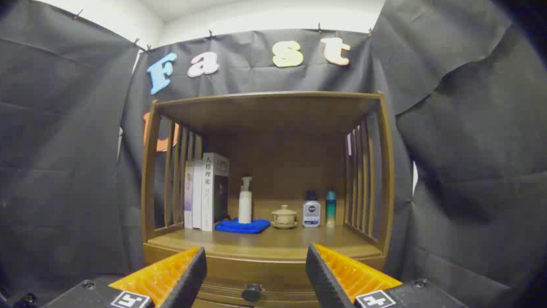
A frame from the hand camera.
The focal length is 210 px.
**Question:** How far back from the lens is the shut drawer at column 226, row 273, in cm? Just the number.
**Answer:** 34.0

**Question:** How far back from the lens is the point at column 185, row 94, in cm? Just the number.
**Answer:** 123.4

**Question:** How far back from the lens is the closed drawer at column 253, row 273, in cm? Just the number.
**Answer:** 33.8

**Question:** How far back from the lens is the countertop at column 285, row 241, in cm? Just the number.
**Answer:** 47.8

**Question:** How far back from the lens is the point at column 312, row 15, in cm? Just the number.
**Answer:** 135.6

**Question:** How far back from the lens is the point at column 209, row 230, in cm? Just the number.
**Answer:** 56.7

